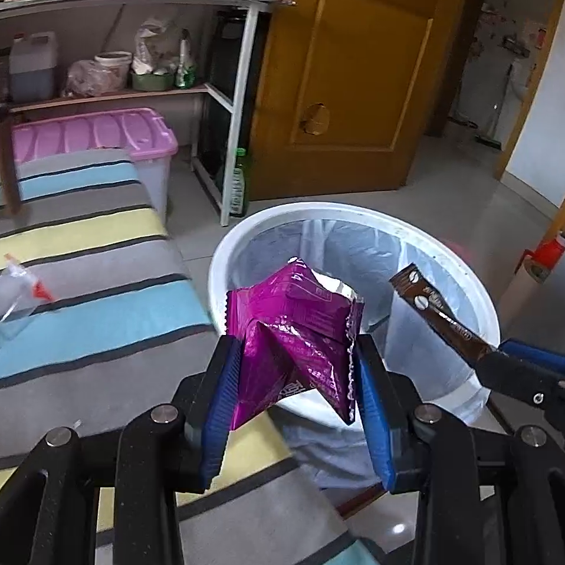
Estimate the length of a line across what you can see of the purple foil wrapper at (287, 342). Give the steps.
Real size ≈ 3.5 cm
Edges: (244, 344), (354, 340)
Size in the image = √((354 − 244)² + (344 − 340)²) = 110 px
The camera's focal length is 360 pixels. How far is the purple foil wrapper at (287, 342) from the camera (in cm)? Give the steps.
Distance = focal length × real size / size in the image = 360 × 3.5 / 110 = 11.5 cm
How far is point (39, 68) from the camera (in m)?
0.78
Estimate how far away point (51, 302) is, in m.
0.21
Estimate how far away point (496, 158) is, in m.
2.81
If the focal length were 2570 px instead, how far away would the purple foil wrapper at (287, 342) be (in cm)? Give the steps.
Distance = focal length × real size / size in the image = 2570 × 3.5 / 110 = 81.8 cm
